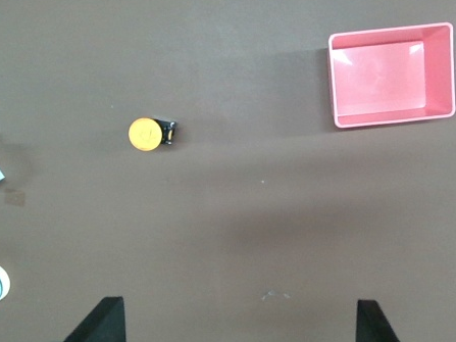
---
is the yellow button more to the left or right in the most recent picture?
left
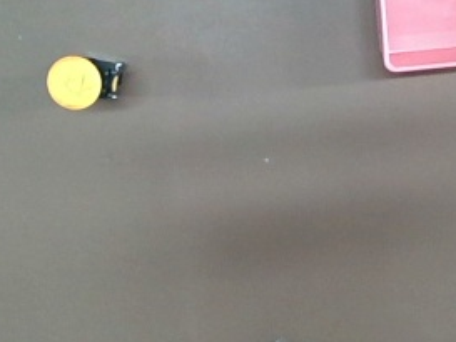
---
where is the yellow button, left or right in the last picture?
left
